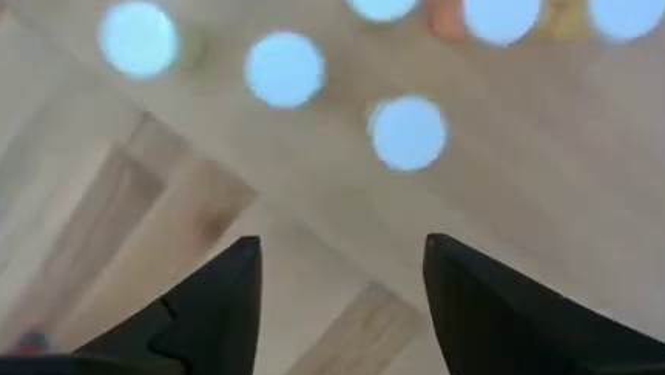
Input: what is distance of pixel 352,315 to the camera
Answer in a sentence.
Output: The distance from the camera to pixel 352,315 is 31.4 cm.
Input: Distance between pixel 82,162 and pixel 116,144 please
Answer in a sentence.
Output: The vector from pixel 82,162 to pixel 116,144 has a length of 2.4 cm.
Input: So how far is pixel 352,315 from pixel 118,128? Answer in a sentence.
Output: distance from pixel 352,315 to pixel 118,128 is roughly 18.0 cm
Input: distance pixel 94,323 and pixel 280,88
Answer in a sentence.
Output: As the crow flies, pixel 94,323 to pixel 280,88 is 22.3 cm.
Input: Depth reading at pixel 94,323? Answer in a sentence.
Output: The image puts pixel 94,323 at a depth of 30.8 cm.
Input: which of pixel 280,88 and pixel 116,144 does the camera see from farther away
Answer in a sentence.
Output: Of pixel 280,88 and pixel 116,144, the camera is farther from pixel 116,144.
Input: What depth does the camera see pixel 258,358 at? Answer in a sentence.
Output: The distance between the camera and pixel 258,358 comes out to 31.8 cm.
